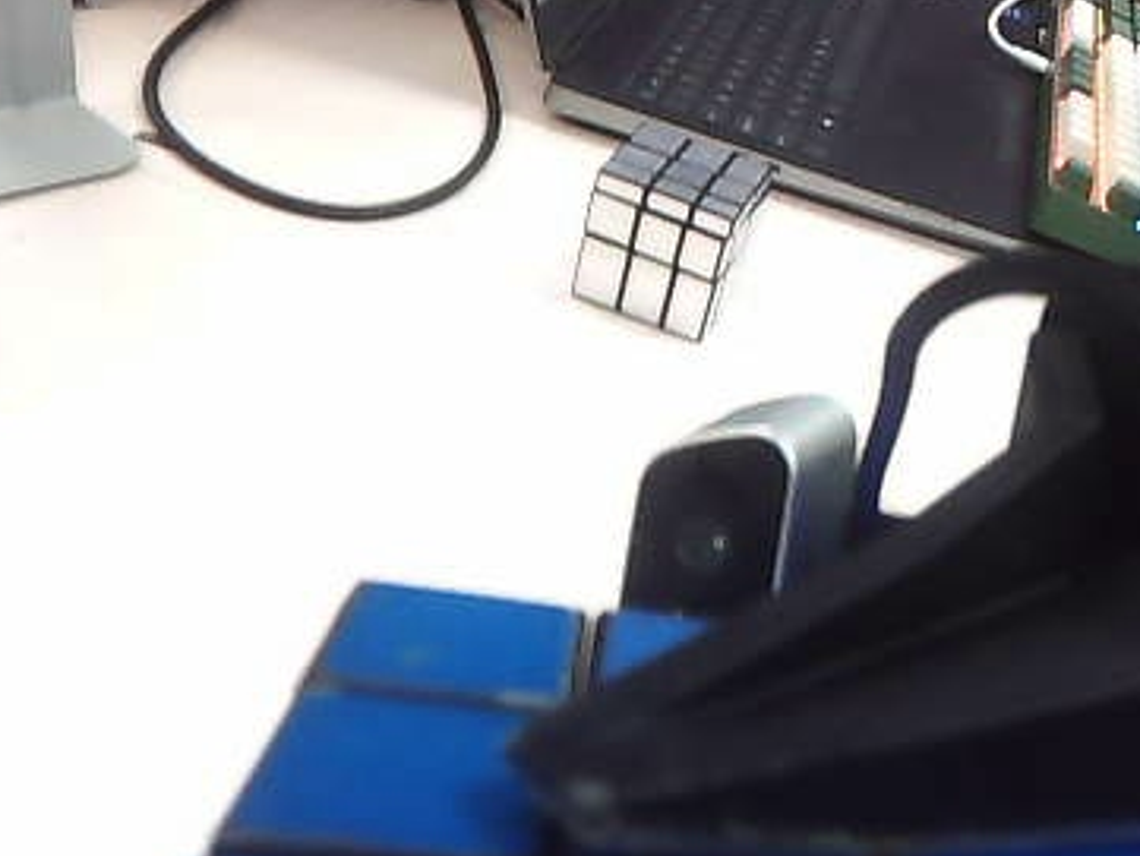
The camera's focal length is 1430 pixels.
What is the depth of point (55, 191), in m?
0.553
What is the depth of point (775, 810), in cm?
8.4
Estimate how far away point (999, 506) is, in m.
0.118
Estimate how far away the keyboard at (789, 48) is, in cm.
81.0
